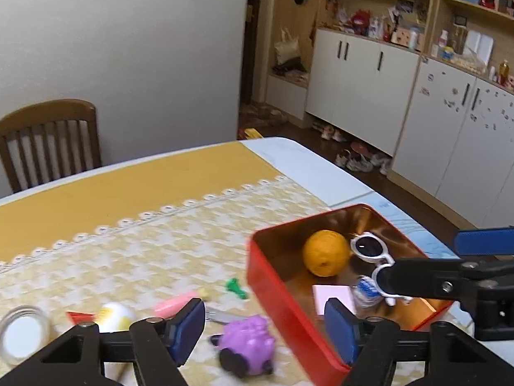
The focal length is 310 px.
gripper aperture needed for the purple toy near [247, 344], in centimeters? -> approx. 5.2 centimeters
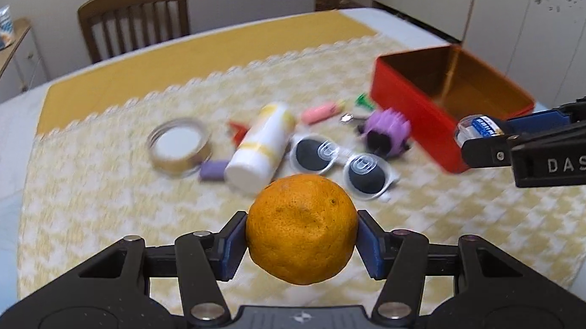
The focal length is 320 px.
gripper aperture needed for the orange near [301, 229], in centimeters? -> approx. 4.7 centimeters
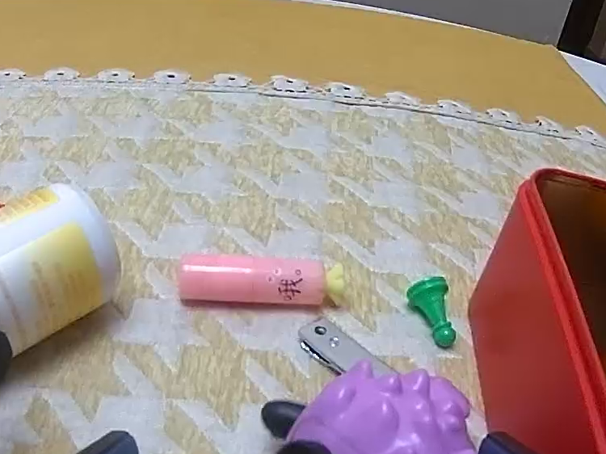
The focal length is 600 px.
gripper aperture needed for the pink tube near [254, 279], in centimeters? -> approx. 1.8 centimeters
